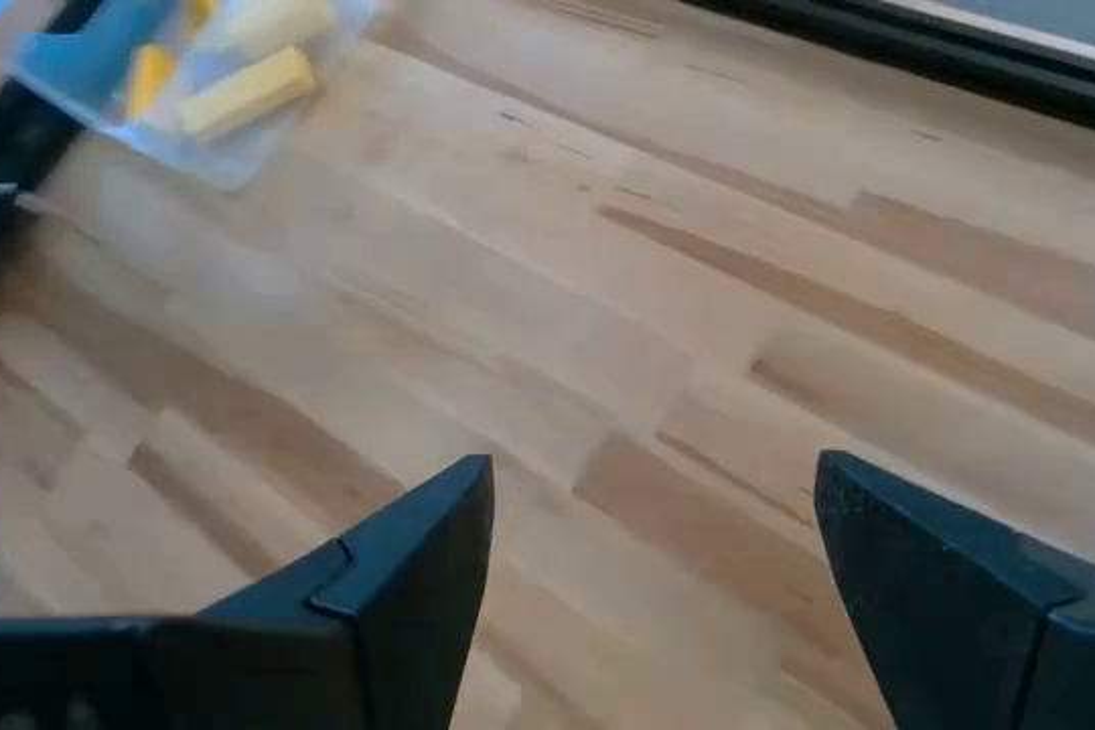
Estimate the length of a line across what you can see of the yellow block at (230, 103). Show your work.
Real size ≈ 9.5 cm
Opposite edges: (185, 127), (308, 63)
Size in the image = sqrt((308 - 185)^2 + (127 - 63)^2) = 139 px
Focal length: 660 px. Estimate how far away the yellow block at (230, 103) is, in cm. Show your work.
Depth = focal length * real size / size in the image = 660 * 9.5 / 139 = 45.1 cm
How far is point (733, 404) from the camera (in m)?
0.32
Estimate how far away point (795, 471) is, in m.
0.30
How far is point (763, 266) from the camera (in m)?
0.33
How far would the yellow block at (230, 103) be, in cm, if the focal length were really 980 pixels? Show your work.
Depth = focal length * real size / size in the image = 980 * 9.5 / 139 = 67.0 cm
